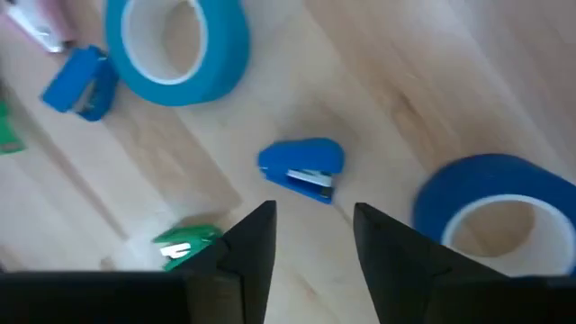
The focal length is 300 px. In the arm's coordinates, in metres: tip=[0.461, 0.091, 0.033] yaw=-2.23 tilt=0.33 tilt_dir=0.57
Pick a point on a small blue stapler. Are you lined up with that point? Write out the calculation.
Small blue stapler: at (302, 168)
Spot straight below the gripper: (331, 187)
Error right in the image ≈ -0.013 m
Error up in the image ≈ 0.009 m
Image right, in the arm's axes = (cos(yaw), sin(yaw)) = (cos(-2.23), sin(-2.23)) = (-0.612, -0.790)
Image up, in the arm's axes = (-sin(yaw), cos(yaw)) = (0.790, -0.612)
Move = error right · image right + error up · image up = -0.013 · (-0.612, -0.790) + 0.009 · (0.790, -0.612) = (0.015, 0.005) m
Goal = tip + move = (0.461, 0.091) + (0.015, 0.005) = (0.476, 0.096) m
Length of the move = √(0.015² + 0.005²) = 0.016 m
Lined up (within 0.02 m)? 0.016 < 0.02, so yes
